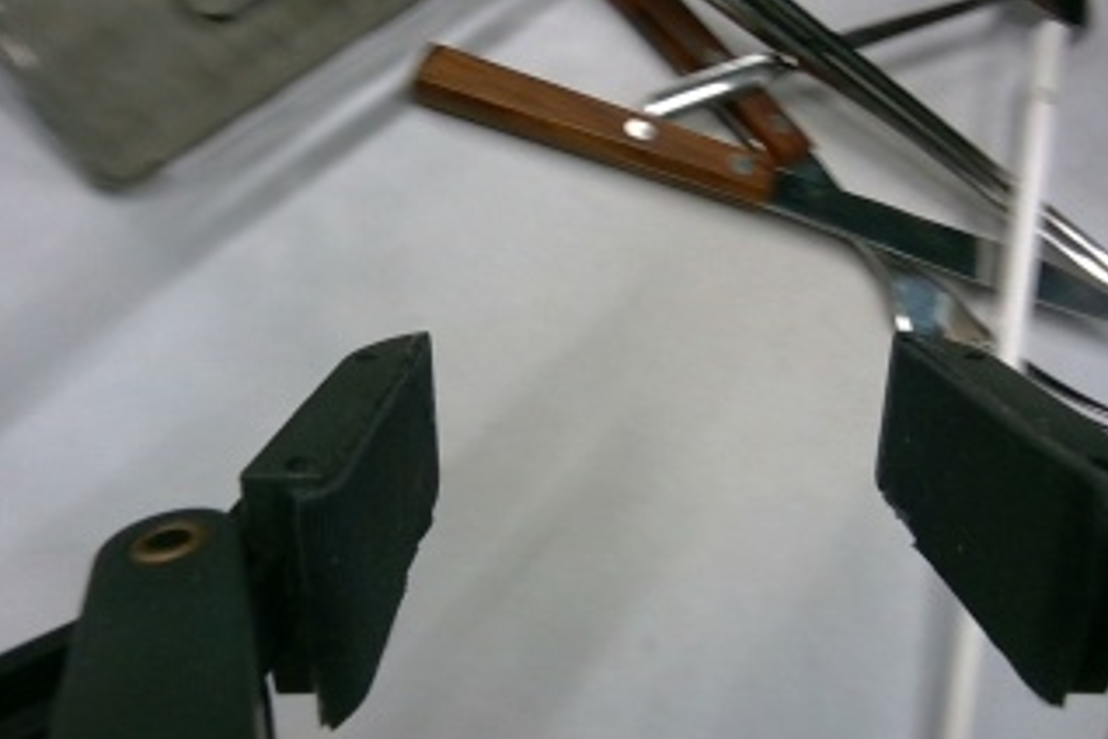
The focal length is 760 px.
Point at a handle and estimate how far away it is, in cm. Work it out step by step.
Location: (479, 92)
Edge pixels: (419, 70), (772, 190)
Span in pixels = √((772 - 419)² + (190 - 70)²) = 373 px
Physical span ≈ 9.5 cm
Depth = focal length × physical span / span in pixels = 760 × 9.5 / 373 = 19.4 cm
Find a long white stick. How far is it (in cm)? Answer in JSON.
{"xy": [1022, 256], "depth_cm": 19.5}
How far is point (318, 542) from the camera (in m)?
0.066
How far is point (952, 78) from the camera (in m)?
0.239
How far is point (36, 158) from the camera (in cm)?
17.7
